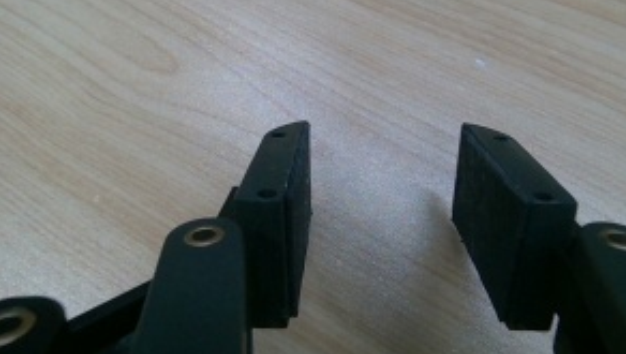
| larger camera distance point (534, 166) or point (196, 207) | Point (196, 207) |
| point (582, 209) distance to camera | 110 mm |
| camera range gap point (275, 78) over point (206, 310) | 73 mm |
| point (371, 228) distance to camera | 111 mm |
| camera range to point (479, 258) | 90 mm |
